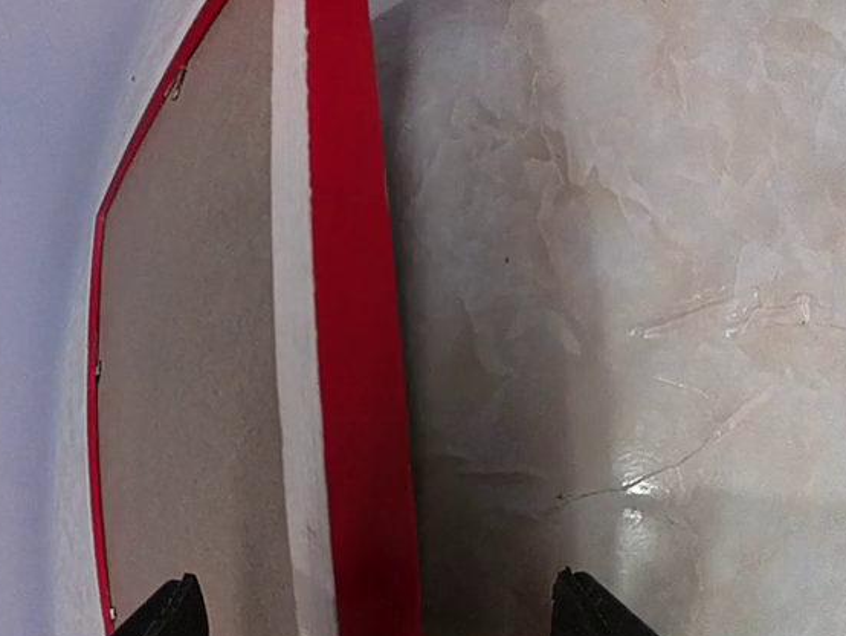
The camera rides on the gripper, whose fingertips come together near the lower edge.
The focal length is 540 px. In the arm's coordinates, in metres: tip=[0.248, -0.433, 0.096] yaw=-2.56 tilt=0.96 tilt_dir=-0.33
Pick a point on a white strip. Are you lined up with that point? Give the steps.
White strip: pixel (309, 549)
Where the gripper would land, going straight down: (393, 602)
Error right in the image ≈ -0.008 m
Error up in the image ≈ 0.011 m
Image right, in the arm's axes = (cos(yaw), sin(yaw)) = (cos(-2.56), sin(-2.56)) = (-0.836, -0.549)
Image up, in the arm's axes = (-sin(yaw), cos(yaw)) = (0.549, -0.836)
Move = error right * image right + error up * image up = -0.008 * (-0.836, -0.549) + 0.011 * (0.549, -0.836) = (0.013, -0.005) m
New position = tip + move = (0.248, -0.433) + (0.013, -0.005) = (0.261, -0.438) m
Distance to move = sqrt(0.013^2 + (-0.005)^2) = 0.014 m
Lined up (within 0.02 m)? 0.014 < 0.02, so yes
